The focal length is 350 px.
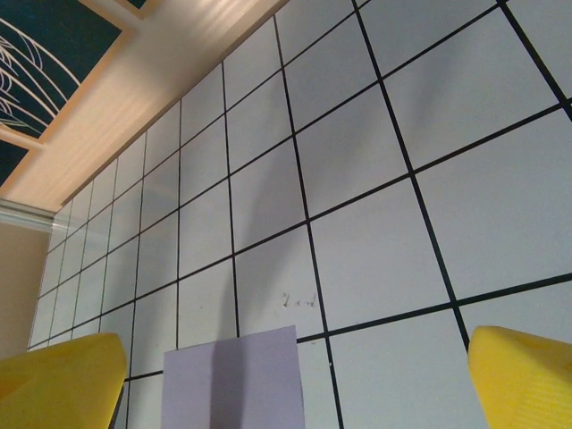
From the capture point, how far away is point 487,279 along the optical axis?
0.217m

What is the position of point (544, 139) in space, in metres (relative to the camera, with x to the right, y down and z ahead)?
(0.161, -0.049, 0.218)

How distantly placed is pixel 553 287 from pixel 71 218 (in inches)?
32.17

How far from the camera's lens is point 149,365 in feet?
1.375

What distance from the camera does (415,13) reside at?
0.309m

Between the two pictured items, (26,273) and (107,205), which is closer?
(107,205)

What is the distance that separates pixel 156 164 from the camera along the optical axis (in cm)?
55.4

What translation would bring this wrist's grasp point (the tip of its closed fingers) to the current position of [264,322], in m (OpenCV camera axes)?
(-0.022, 0.061, 0.230)

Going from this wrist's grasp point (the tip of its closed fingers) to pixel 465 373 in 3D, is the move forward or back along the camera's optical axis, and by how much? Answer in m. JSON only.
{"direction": "forward", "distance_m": 0.117}

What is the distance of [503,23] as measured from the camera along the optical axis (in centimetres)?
25.5

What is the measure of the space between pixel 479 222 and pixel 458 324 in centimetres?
6.7

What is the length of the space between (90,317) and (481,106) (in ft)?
1.950

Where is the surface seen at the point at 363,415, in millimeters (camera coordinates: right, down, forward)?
(54, 136, 242)

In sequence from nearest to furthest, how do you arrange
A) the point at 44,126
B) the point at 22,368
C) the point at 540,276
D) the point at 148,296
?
the point at 22,368 → the point at 540,276 → the point at 148,296 → the point at 44,126

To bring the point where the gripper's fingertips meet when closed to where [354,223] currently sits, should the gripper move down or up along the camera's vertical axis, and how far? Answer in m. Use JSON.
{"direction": "up", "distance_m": 0.030}

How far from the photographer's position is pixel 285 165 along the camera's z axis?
1.189ft

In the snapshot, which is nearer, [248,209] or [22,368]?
[22,368]

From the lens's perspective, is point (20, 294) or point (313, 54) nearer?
point (313, 54)

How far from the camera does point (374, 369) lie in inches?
9.69

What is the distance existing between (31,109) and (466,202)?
2.200 ft

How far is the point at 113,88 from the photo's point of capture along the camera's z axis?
0.561m

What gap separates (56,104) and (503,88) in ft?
2.090

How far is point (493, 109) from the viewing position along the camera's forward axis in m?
0.243

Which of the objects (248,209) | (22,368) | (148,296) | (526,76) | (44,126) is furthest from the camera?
(44,126)

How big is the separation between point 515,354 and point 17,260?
3.233 ft

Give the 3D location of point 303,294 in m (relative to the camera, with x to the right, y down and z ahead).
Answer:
(0.015, 0.065, 0.303)

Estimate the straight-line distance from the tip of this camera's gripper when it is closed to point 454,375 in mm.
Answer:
169
